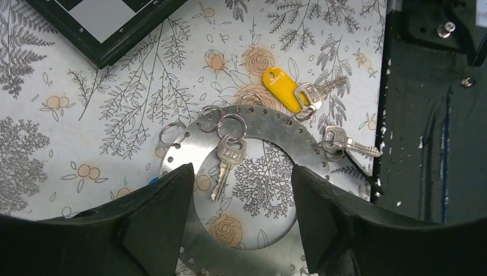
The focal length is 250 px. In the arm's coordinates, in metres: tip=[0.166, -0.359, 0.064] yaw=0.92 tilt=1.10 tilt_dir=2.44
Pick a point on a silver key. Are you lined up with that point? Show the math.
Silver key: pixel (232, 155)
Spot straight below the gripper: (235, 178)
Gap right in the picture ≈ -0.003 m
Gap up in the picture ≈ 0.018 m
Picture right, in the arm's axes = (cos(yaw), sin(yaw)) = (cos(0.92), sin(0.92)) = (0.606, 0.796)
Picture up, in the arm's axes = (-sin(yaw), cos(yaw)) = (-0.796, 0.606)
Move = gap right × picture right + gap up × picture up = -0.003 × (0.606, 0.796) + 0.018 × (-0.796, 0.606) = (-0.016, 0.009) m
Target = tip + move = (0.166, -0.359) + (-0.016, 0.009) = (0.150, -0.350) m
Distance to move = √((-0.016)² + 0.009²) = 0.018 m
Lined up (within 0.02 m)? 0.018 < 0.02, so yes
